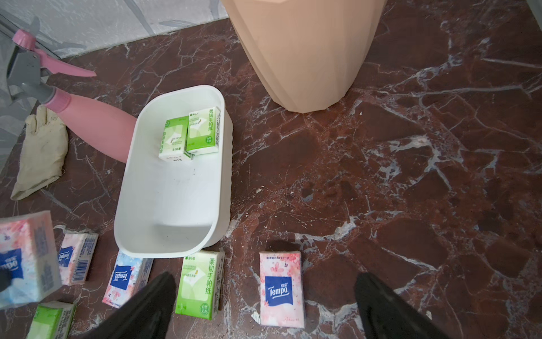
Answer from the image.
Input: Are the gripper fingertips closer than 0.067 meters to the pink packet at <281, 286>? True or false?
Output: false
Input: Are the gripper fingertips closer than 0.1 meters to the box at <198, 295>? True or false?
Output: false
Input: Are the gripper fingertips closer than 0.96 meters to the green packet at <51, 323>? True or false?
Output: true
